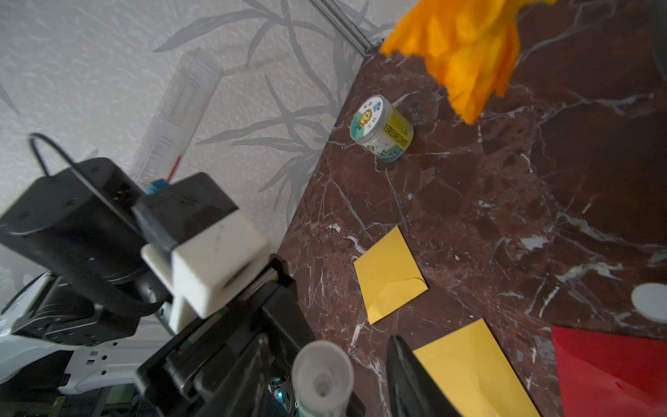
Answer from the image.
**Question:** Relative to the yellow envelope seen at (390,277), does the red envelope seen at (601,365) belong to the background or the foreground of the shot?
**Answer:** the foreground

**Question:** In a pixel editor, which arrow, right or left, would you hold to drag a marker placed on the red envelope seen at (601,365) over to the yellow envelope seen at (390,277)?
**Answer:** left

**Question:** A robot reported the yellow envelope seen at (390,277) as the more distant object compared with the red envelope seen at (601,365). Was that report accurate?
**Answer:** yes

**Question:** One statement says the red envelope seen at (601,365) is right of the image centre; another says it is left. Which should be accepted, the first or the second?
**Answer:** the first

